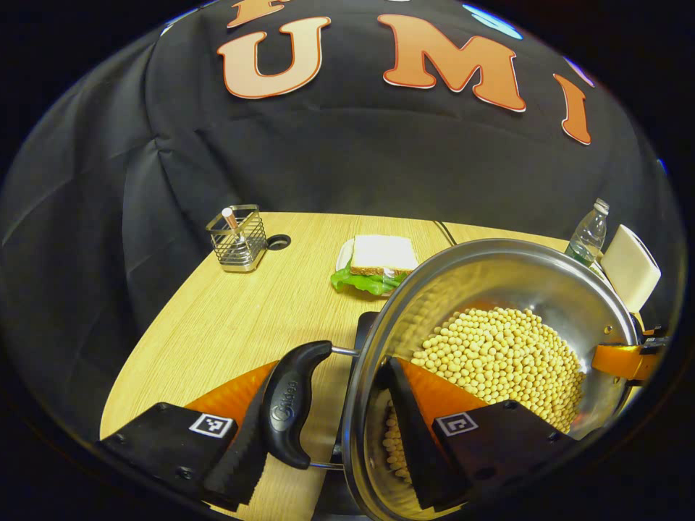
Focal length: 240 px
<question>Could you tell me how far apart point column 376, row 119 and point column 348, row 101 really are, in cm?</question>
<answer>8.2</answer>
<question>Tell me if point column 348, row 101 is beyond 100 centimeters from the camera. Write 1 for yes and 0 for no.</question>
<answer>0</answer>
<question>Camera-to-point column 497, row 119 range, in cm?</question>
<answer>36.3</answer>
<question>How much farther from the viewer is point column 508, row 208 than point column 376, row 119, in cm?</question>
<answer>9.6</answer>
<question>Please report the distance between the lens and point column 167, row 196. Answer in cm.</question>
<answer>62.5</answer>
